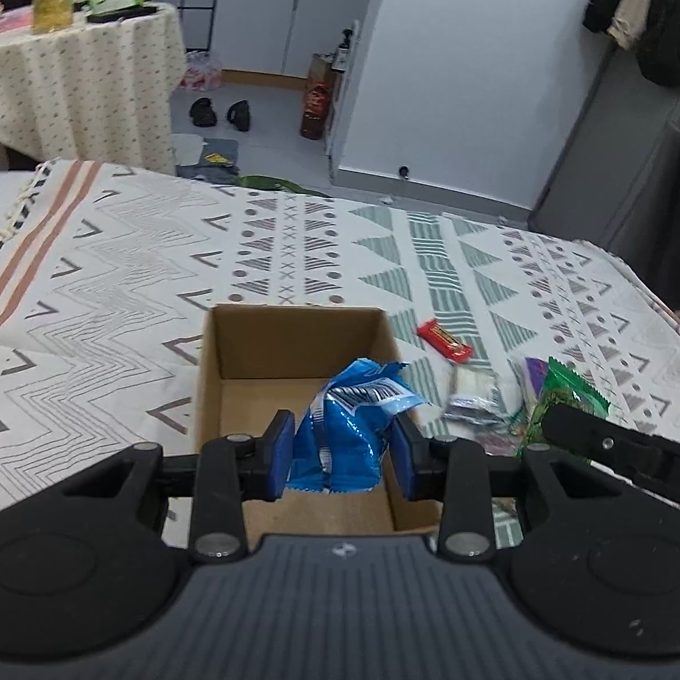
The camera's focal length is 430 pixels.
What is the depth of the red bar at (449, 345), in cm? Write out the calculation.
Real size ~ 7.2 cm
Endpoints: (421, 323), (468, 360)
Size in the image = sqrt((468 - 421)**2 + (360 - 323)**2) = 60 px
Distance from the camera = focal length * real size / size in the image = 430 * 7.2 / 60 = 51.6 cm
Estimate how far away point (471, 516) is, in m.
0.068
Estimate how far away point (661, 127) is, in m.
1.013
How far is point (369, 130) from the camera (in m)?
1.518
